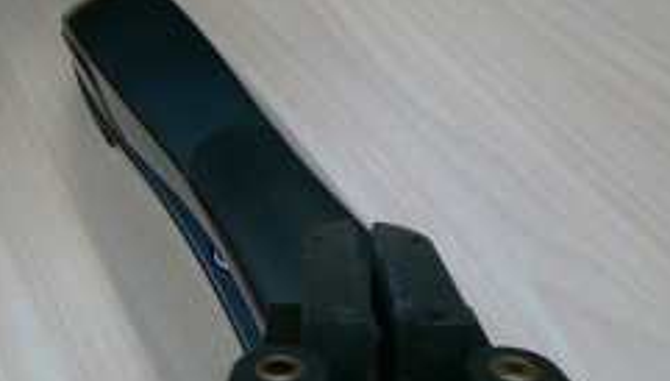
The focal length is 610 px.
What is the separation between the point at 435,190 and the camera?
0.258 m

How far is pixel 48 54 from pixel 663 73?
296 millimetres

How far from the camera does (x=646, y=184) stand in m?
0.257

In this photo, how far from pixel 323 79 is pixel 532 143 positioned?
0.325ft

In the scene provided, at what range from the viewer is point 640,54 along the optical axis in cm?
29.4

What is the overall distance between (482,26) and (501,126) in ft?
0.200

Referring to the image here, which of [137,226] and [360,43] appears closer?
[137,226]

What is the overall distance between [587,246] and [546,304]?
3.2cm

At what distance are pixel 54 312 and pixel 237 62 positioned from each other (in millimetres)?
143

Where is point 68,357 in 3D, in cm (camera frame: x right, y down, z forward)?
(-10.2, 6.4, 22.3)

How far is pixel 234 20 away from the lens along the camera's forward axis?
1.024 ft

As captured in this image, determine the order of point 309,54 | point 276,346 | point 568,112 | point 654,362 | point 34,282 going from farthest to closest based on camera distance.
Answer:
point 309,54 > point 568,112 > point 34,282 > point 654,362 > point 276,346

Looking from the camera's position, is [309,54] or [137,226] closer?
[137,226]

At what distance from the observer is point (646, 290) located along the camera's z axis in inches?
9.15

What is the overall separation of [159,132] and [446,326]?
138mm

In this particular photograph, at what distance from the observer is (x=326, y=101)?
0.932 ft

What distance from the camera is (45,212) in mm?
256

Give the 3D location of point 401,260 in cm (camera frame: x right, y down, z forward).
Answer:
(1.0, 1.1, 9.3)

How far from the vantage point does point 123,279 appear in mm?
239

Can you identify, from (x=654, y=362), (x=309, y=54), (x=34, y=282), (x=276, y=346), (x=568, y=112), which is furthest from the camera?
(x=309, y=54)

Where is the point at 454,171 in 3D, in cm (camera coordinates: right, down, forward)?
(5.1, -0.8, 26.3)

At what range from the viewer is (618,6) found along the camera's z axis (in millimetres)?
310
